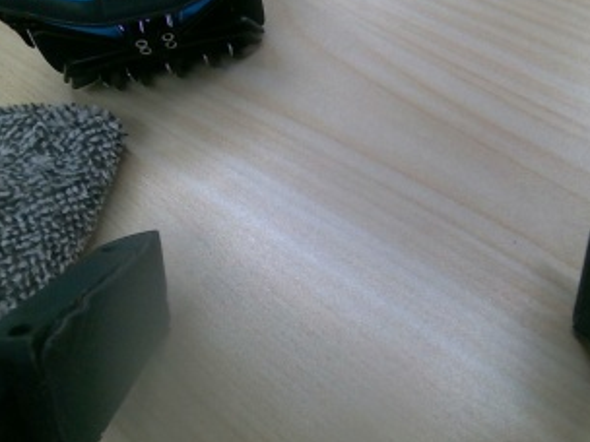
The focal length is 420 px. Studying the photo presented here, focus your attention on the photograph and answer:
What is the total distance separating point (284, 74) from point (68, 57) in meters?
0.061

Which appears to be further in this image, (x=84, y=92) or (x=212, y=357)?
(x=84, y=92)

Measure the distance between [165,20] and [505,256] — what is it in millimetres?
110

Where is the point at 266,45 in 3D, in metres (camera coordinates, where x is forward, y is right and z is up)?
(0.137, -0.009, 0.057)

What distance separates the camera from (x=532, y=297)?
9.4cm

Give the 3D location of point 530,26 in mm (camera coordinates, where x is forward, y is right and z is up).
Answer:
(132, 78, 64)

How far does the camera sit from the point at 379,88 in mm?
125

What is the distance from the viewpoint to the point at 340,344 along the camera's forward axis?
94 millimetres

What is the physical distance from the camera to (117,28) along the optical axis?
0.120m

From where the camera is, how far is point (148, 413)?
9.3 centimetres

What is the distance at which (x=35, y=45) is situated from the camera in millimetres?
122

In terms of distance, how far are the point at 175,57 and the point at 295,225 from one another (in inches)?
2.66

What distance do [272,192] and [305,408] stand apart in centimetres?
5.3

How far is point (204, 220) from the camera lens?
111 millimetres

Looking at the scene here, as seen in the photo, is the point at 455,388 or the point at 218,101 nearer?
the point at 455,388

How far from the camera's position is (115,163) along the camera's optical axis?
4.72 inches

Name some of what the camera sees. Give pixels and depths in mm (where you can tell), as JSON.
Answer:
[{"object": "blue toy car", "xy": [129, 26]}, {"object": "grey cloth", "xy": [4, 202], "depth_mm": 108}]

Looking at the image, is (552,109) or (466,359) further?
(552,109)
